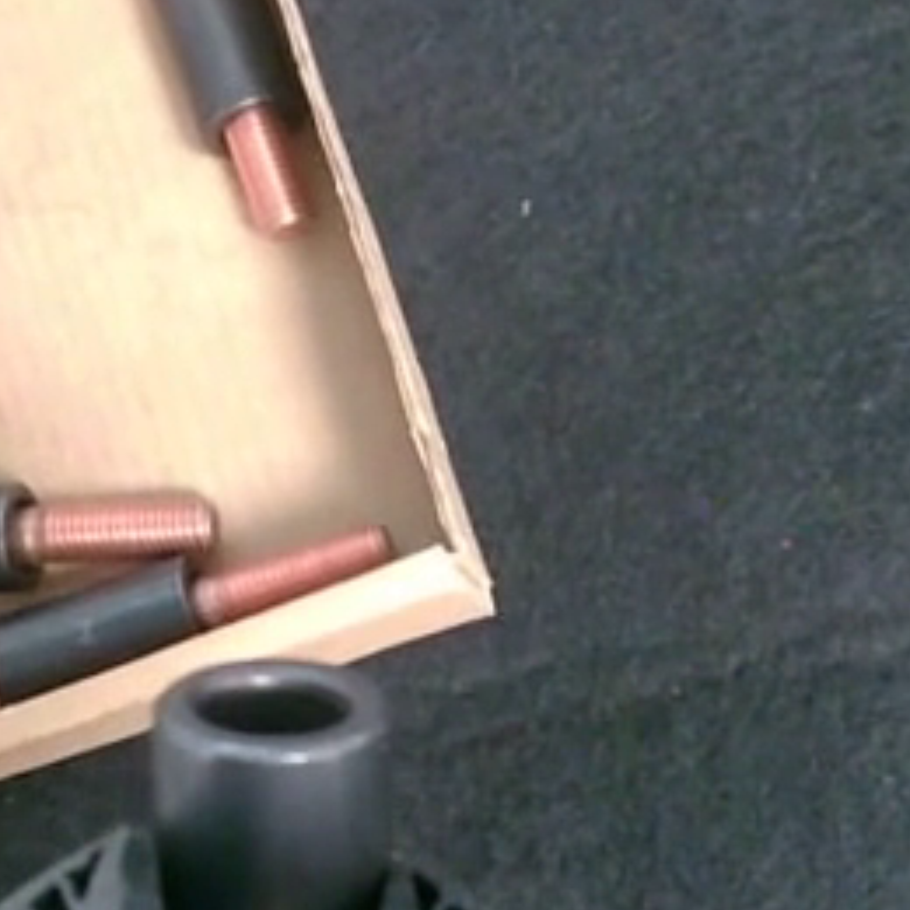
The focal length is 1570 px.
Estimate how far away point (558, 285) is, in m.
0.25
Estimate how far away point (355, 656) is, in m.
0.24
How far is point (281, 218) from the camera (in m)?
0.26
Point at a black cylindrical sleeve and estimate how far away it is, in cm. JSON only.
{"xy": [267, 789], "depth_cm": 11.9}
